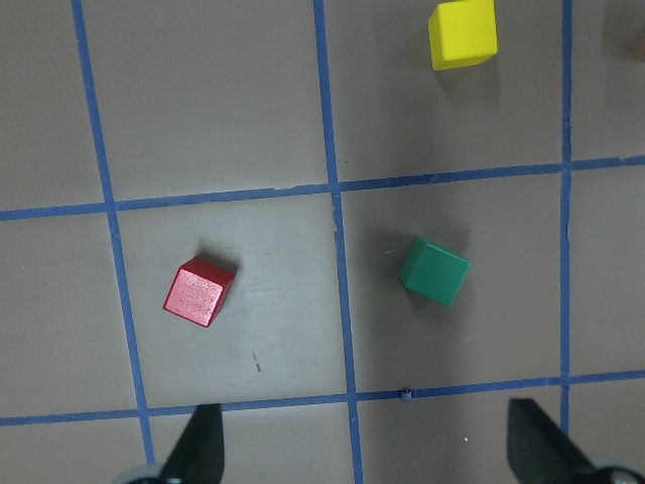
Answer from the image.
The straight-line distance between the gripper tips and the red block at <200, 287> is 32.8 cm.
